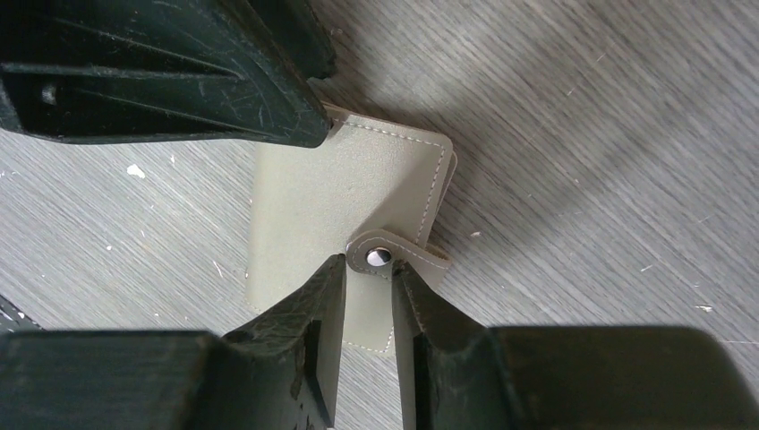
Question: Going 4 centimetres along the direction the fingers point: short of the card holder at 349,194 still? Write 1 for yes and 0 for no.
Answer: 0

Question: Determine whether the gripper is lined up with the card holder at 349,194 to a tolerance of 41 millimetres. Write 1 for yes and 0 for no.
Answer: 1

